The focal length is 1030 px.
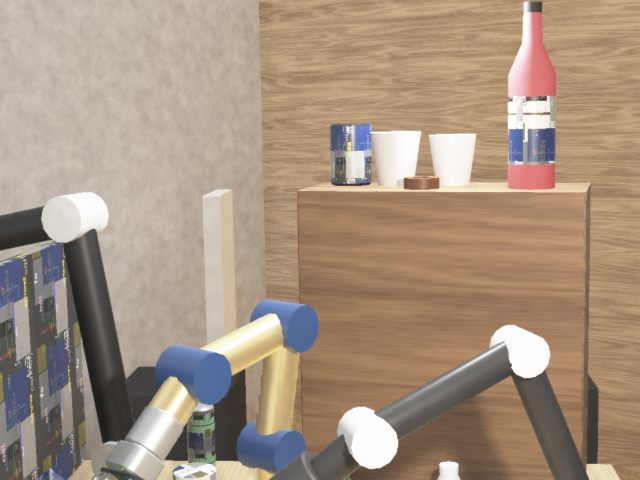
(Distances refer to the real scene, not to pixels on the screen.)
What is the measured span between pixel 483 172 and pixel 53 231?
309.5cm

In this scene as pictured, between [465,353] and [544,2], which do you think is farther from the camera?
[544,2]

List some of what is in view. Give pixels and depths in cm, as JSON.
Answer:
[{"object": "cup", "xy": [395, 156], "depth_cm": 178.4}]

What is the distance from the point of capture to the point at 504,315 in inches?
65.61

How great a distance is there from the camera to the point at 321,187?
1808 millimetres

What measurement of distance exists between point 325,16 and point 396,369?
3359 millimetres

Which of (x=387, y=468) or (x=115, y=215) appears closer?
(x=387, y=468)

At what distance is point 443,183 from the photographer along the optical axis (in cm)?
179.2

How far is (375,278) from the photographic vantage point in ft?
5.643

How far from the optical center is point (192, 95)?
15.349ft

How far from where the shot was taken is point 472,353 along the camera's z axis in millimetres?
1689

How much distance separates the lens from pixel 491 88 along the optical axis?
14.494 feet

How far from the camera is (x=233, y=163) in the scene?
495.0 centimetres

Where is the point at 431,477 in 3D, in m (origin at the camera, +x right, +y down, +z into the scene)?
(0.187, 0.398, 1.736)

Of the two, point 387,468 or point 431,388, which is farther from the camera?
point 387,468

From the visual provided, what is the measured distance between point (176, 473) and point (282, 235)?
11.612ft

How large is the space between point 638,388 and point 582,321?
276.6cm

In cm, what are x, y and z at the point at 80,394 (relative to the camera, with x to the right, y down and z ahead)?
(-48.1, 31.0, 207.7)
